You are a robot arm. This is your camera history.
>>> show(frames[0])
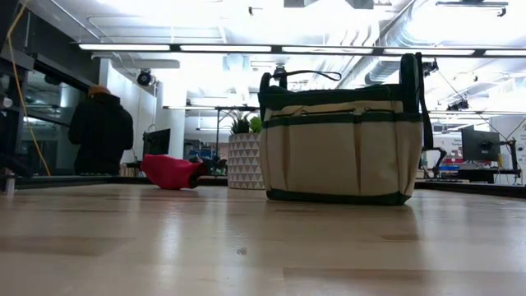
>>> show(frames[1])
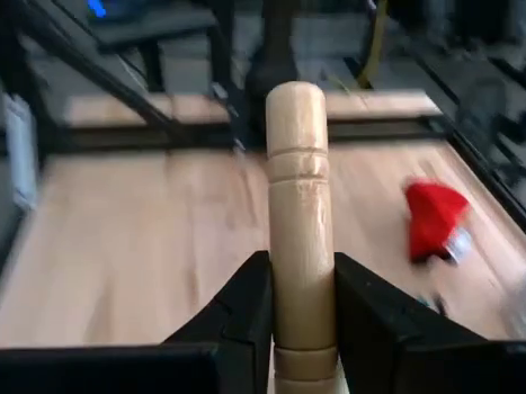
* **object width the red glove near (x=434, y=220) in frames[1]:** 2.9 inches
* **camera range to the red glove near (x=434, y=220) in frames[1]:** 19.1 inches
